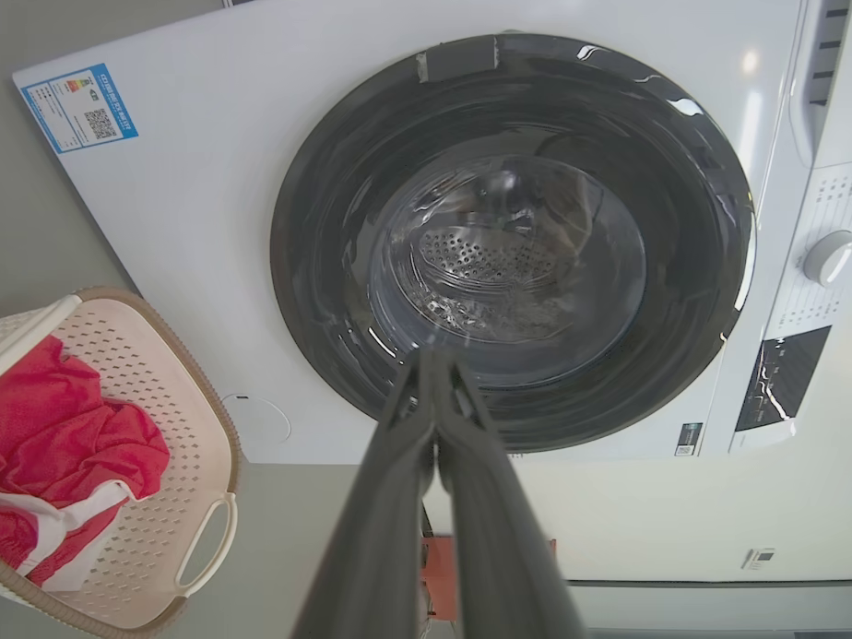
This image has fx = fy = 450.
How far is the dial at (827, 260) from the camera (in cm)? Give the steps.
Actual span ≈ 5.4 cm
Edge pixels: (814, 280), (849, 231)
Span in the image = √((849 − 814)² + (280 − 231)²) = 60 px
Depth = focal length × actual span / span in the image = 450 × 5.4 / 60 = 40.5 cm
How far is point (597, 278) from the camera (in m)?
0.508
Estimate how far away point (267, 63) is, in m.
0.395
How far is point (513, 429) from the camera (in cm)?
59.1
